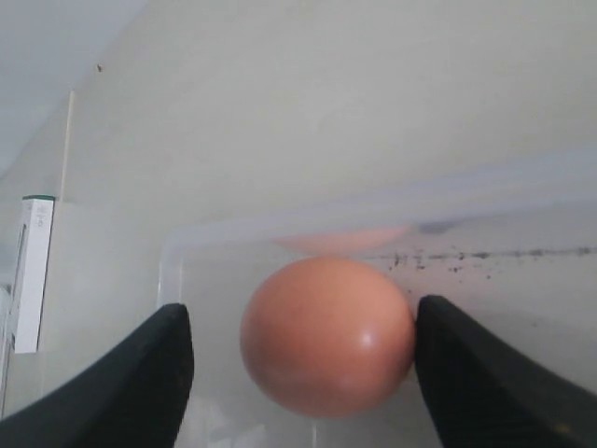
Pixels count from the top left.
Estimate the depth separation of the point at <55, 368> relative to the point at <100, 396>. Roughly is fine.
41 cm
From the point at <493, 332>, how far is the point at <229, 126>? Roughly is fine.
18 cm
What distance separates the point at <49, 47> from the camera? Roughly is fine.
48 cm
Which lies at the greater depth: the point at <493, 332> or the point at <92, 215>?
The point at <92, 215>
